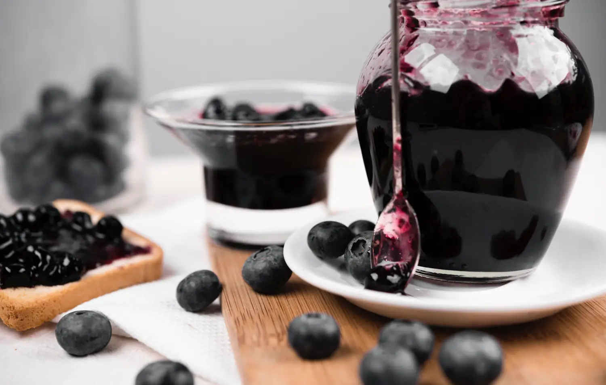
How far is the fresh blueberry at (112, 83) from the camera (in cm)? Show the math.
Endpoints: (88, 95), (136, 95)
True size ~ 2.7 cm
Apparent size = 136 - 88 = 48 px
Focal length ~ 1050 px
Distance = focal length * true size / apparent size = 1050 * 2.7 / 48 = 59.1 cm
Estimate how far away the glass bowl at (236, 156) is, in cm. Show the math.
Endpoints: (146, 112), (354, 113)
True size ~ 9.1 cm
Apparent size = sqrt((354 - 146)**2 + (113 - 112)**2) = 208 px
Distance = focal length * true size / apparent size = 1050 * 9.1 / 208 = 45.9 cm
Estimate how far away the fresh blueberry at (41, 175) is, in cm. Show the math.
Endpoints: (38, 152), (38, 204)
True size ~ 2.8 cm
Apparent size = 204 - 152 = 52 px
Distance = focal length * true size / apparent size = 1050 * 2.8 / 52 = 56.5 cm
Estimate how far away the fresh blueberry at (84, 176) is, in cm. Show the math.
Endpoints: (86, 155), (86, 201)
True size ~ 2.5 cm
Apparent size = 201 - 155 = 46 px
Distance = focal length * true size / apparent size = 1050 * 2.5 / 46 = 57.1 cm
